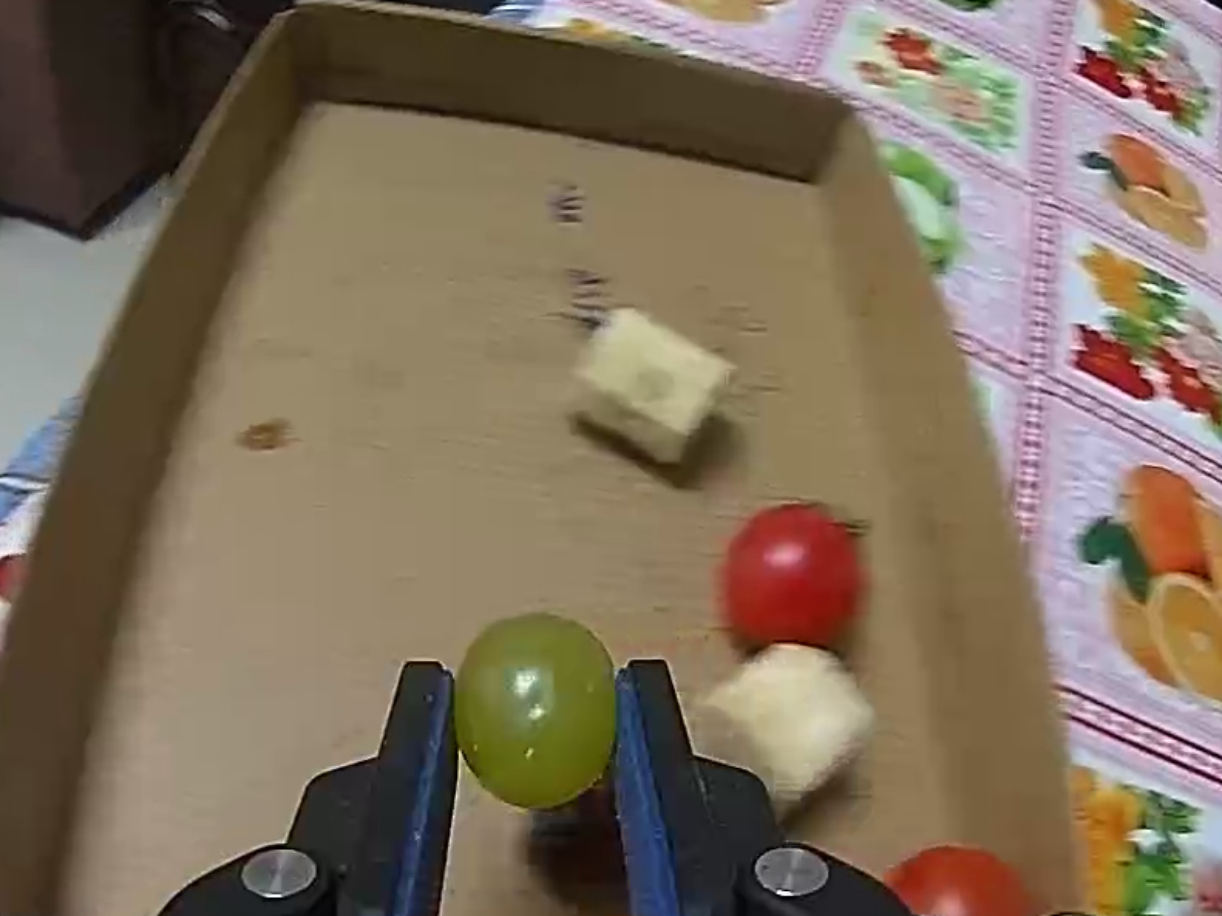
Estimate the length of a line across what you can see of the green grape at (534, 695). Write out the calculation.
Real size ≈ 2.5 cm
Endpoints: (534, 614), (534, 808)
Size in the image = 808 - 614 = 194 px
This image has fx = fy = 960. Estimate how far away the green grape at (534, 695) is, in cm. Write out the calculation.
Distance = focal length · real size / size in the image = 960 · 2.5 / 194 = 12.4 cm
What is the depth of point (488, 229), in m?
0.289
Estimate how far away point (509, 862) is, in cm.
17.4
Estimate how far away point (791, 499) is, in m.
0.241
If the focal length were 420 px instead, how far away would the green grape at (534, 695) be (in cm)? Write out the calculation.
Distance = focal length · real size / size in the image = 420 · 2.5 / 194 = 5.4 cm
